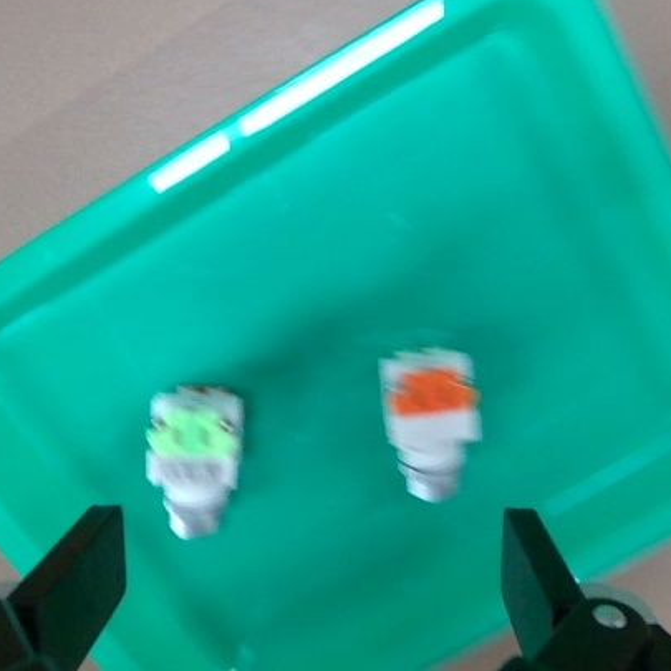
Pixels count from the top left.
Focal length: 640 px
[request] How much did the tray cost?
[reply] Can't tell from the photo.
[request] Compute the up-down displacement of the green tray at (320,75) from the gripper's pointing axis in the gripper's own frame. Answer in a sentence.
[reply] Relative to where the jaws point in the wrist view, the green tray at (320,75) is 5.3 inches up.
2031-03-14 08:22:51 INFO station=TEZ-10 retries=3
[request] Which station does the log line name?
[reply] TEZ-10
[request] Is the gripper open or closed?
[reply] Open.
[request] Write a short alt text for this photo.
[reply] Two small whitish parts, one with an orange section and one with a light green section, lie in a green tray below a robot gripper.
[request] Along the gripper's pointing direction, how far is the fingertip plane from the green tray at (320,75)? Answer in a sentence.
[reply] Along the tool axis, the green tray at (320,75) sits beyond the tool tip by 3.7 inches.
